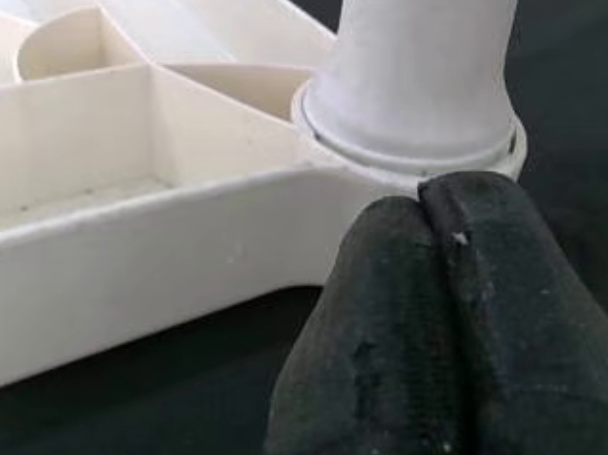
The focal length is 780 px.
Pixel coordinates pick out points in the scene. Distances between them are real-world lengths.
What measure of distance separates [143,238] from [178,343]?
2.5 centimetres

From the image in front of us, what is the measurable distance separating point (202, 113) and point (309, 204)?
0.044 metres

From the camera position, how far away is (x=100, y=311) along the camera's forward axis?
6.20 inches

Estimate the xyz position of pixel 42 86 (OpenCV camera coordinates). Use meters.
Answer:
(-0.061, -0.034, 0.186)

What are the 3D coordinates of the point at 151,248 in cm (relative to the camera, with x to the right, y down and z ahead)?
(-2.9, 0.4, 15.4)

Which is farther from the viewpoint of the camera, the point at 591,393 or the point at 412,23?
the point at 412,23

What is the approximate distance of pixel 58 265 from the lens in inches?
5.73

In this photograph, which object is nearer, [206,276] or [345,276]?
[345,276]

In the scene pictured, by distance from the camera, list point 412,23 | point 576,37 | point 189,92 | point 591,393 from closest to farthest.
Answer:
point 591,393, point 412,23, point 189,92, point 576,37

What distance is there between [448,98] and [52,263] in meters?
0.085

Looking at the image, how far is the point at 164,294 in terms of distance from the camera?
0.535ft

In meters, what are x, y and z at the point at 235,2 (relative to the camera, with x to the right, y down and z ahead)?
(-0.024, -0.079, 0.269)

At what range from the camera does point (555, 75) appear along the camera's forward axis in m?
0.311

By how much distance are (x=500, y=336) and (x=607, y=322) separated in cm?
1.1

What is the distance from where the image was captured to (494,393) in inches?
2.44

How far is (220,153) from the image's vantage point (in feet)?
0.635

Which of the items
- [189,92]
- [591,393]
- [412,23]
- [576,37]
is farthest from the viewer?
[576,37]

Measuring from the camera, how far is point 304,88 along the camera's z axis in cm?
18.5

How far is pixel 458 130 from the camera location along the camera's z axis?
16.7cm

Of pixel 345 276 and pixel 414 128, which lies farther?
pixel 414 128

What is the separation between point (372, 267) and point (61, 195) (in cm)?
14.4

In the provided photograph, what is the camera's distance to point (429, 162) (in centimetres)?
16.6

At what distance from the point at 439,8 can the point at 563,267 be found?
0.093 meters
